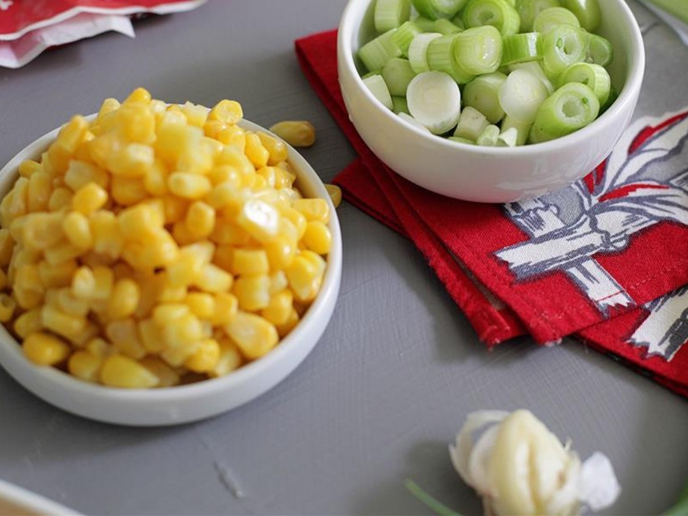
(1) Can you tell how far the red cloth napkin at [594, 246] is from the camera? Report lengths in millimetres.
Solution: That's 441 mm.
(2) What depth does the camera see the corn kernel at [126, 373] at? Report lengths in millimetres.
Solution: 382 mm, roughly.
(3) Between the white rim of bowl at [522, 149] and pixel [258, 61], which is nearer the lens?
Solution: The white rim of bowl at [522, 149].
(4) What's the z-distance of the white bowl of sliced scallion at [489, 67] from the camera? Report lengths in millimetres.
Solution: It's roughly 438 mm from the lens.
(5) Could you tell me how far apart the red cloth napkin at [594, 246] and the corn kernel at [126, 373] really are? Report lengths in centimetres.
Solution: It's about 14.5 cm.
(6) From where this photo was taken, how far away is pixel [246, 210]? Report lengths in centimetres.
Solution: Approximately 38.8 cm.
